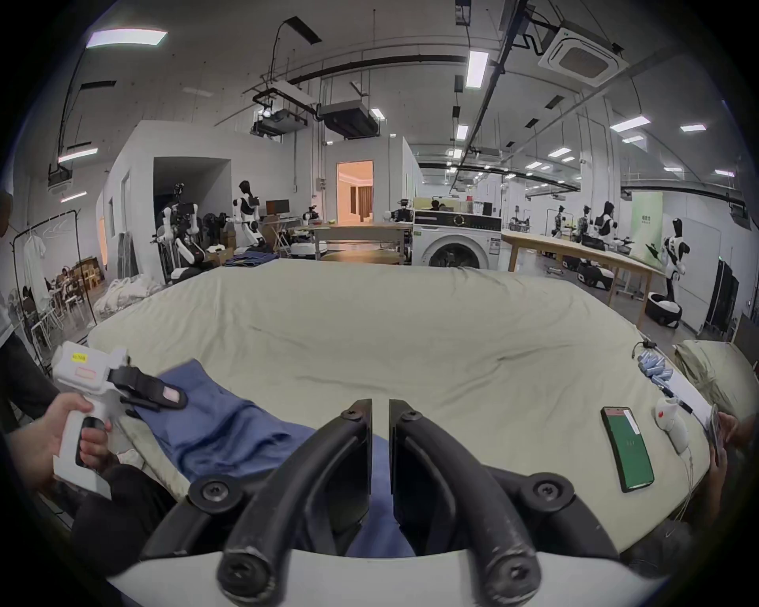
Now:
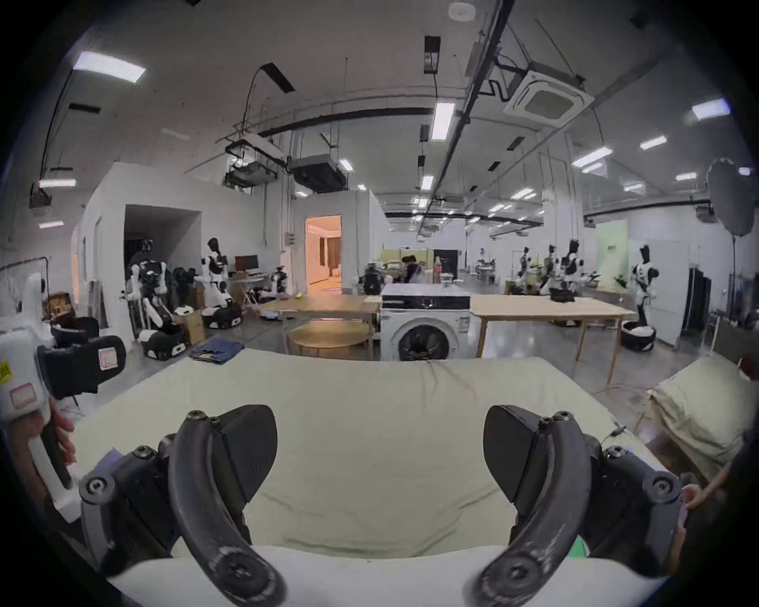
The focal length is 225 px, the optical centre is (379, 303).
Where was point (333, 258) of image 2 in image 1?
[364, 207]
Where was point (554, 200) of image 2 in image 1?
[591, 164]
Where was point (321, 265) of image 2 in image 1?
[352, 213]
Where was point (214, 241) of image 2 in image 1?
[245, 183]
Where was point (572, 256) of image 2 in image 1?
[606, 217]
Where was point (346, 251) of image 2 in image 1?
[378, 198]
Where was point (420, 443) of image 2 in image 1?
[451, 311]
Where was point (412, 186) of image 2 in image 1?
[446, 137]
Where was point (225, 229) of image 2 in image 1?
[255, 175]
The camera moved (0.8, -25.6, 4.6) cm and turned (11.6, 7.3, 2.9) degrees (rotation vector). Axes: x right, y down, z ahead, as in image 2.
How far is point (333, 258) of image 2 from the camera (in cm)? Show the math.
Same point in image 1: (364, 207)
Lens distortion: small
Without the rotation = (364, 207) rotated by (-11.6, -7.3, -2.9) degrees = (333, 258)
Shift in x = 333 - 333 = 0 px, too small to triangulate
Depth by eye ~ 706.8 cm
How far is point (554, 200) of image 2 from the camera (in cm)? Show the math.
Same point in image 1: (591, 164)
Lens distortion: too large to triangulate
Depth by eye ~ 460.9 cm
